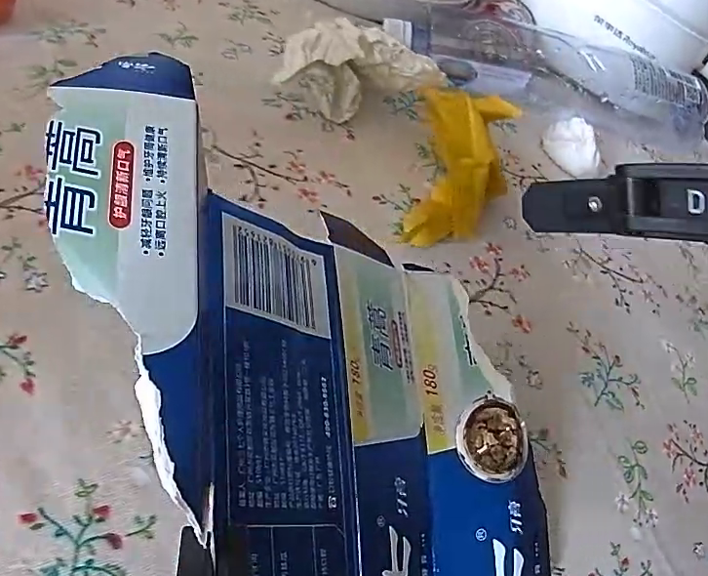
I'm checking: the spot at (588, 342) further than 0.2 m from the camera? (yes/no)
yes
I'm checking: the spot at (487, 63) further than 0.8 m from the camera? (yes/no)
no
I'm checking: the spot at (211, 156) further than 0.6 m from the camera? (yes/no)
no
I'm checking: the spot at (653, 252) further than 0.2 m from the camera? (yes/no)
yes
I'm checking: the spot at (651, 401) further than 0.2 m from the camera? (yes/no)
yes
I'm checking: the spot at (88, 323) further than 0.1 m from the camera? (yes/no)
yes
